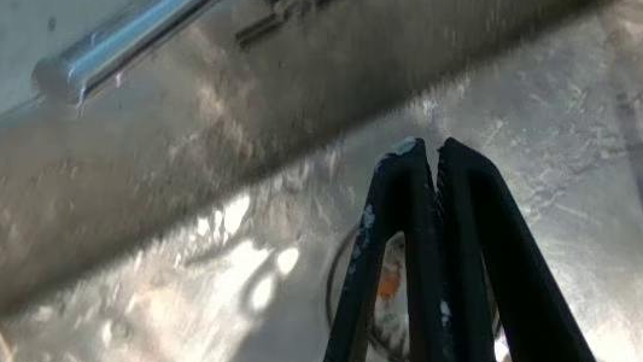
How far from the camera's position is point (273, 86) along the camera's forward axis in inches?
15.19

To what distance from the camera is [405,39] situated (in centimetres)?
41.0

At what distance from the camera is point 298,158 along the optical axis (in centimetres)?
49.0

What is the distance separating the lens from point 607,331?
0.46m

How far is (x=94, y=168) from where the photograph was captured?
0.37 meters

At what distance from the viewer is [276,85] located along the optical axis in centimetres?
38.5

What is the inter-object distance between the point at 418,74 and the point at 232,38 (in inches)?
6.56

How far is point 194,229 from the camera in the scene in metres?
0.49

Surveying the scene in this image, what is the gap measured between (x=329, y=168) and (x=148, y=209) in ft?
0.37

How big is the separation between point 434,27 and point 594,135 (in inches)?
5.42

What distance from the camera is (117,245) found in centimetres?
47.2

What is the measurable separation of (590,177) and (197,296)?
9.93 inches

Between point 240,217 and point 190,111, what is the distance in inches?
5.37

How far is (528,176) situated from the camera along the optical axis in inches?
18.98

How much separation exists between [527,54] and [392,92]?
94 mm

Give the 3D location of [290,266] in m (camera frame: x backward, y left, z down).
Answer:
(-0.484, 0.019, 0.052)

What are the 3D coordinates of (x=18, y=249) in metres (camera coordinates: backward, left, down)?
(-0.410, 0.154, 0.035)

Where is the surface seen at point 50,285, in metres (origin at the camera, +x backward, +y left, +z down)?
(-0.476, 0.161, 0.062)
